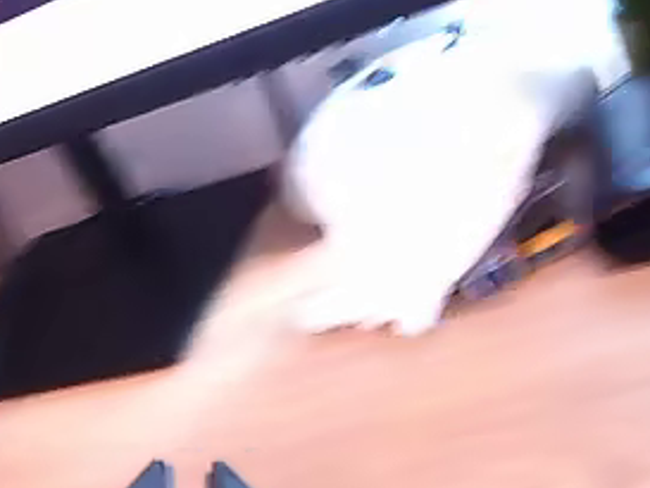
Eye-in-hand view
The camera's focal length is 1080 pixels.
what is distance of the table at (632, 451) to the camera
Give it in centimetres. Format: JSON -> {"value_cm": 33.9}
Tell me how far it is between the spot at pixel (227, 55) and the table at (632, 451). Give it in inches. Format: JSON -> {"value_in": 8.5}
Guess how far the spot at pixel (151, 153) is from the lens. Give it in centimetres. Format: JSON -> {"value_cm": 66.2}
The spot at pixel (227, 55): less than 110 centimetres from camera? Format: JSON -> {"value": true}
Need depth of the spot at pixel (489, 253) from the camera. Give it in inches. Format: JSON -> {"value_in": 17.4}
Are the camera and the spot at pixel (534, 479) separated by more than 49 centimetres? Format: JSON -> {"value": false}
